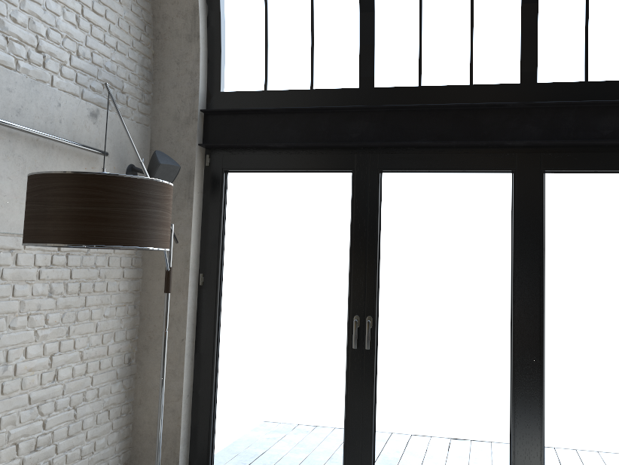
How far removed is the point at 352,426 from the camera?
421 cm

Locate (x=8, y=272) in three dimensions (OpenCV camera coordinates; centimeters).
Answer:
(-144, 19, 326)

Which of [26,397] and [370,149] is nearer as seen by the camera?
[26,397]

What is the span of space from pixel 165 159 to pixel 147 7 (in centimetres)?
109

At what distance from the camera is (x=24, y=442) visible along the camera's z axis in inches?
135

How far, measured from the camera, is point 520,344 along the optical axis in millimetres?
3971

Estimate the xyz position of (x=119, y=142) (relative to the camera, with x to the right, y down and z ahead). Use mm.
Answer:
(-1181, -564, 4162)

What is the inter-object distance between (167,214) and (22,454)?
1626 mm

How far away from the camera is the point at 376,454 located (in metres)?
5.89

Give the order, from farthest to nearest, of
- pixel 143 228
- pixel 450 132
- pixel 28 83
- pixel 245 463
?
pixel 245 463, pixel 450 132, pixel 28 83, pixel 143 228

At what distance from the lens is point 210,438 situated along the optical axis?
175 inches

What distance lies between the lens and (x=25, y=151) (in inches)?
132

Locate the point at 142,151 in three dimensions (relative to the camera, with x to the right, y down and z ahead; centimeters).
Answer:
(-111, -54, 444)

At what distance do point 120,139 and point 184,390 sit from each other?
1.65m

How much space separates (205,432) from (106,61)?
2.44 m

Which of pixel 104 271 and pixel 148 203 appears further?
pixel 104 271

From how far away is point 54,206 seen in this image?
8.04 ft

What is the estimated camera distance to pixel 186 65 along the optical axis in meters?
4.48

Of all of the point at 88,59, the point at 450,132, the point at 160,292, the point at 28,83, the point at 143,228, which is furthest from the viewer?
the point at 160,292

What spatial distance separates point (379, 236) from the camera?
4.25m

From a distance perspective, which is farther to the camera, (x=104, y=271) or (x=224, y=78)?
(x=224, y=78)

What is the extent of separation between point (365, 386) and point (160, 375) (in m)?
1.25

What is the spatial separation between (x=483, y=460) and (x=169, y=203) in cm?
424
